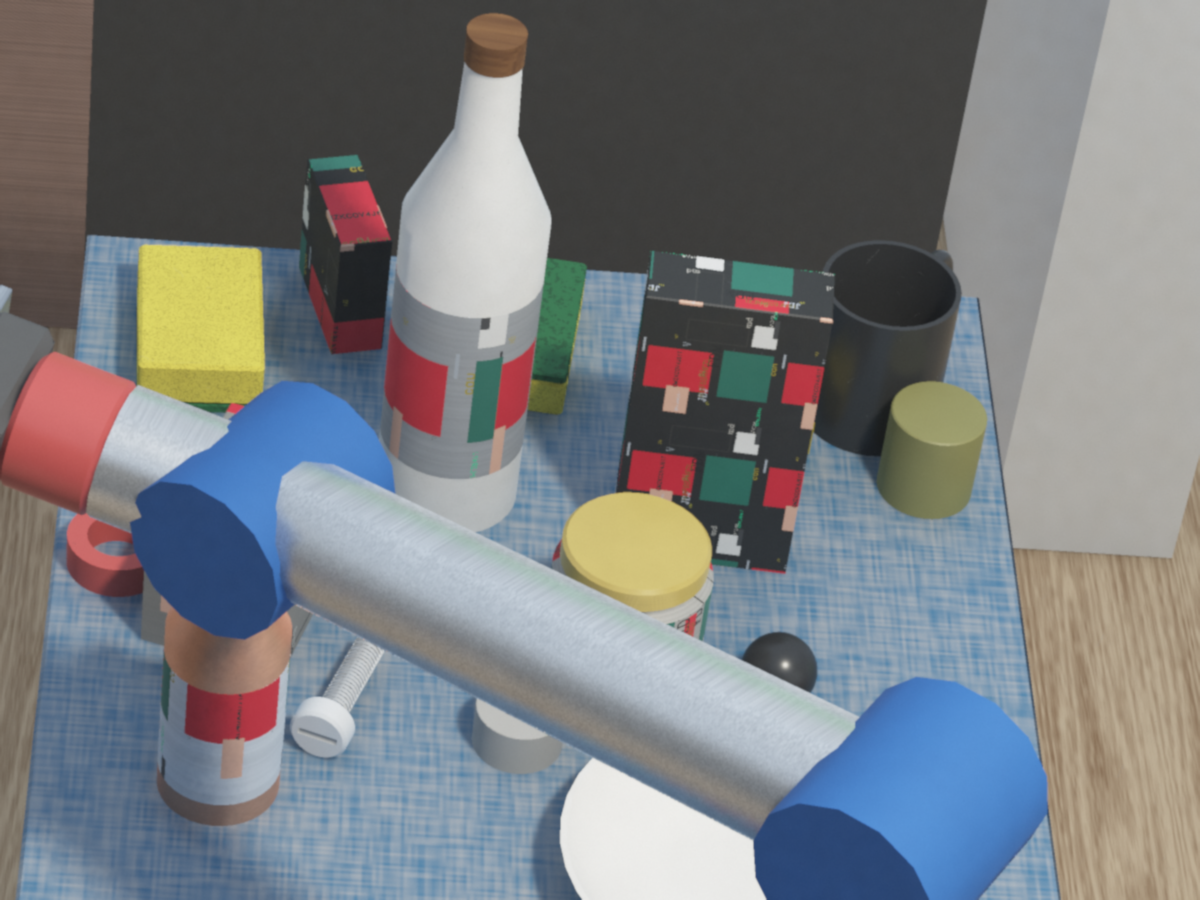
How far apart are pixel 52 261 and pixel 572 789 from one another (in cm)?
171.9

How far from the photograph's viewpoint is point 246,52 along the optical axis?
258.4cm

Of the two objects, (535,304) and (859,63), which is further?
(859,63)

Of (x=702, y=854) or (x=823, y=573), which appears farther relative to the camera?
(x=823, y=573)

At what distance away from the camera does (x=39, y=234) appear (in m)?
3.695

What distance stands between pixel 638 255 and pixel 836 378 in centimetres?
38.7

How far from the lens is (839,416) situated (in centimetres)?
234.4

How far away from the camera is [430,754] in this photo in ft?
7.053

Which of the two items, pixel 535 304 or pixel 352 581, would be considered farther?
pixel 535 304

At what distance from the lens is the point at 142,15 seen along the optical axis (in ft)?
8.413

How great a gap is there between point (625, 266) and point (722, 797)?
108.2 centimetres

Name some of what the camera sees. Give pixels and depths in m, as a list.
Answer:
- bolt [331, 711]: 2.123 m
- bottle [222, 721]: 2.050 m

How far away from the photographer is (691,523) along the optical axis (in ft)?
7.042

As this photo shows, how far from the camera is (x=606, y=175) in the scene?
2652mm

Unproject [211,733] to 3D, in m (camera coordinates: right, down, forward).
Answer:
(-0.186, 0.135, 2.056)

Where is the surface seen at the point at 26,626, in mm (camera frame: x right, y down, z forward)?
(-465, 143, 3489)

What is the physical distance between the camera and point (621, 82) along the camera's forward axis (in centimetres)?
260.5

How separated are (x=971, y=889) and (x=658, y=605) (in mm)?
535
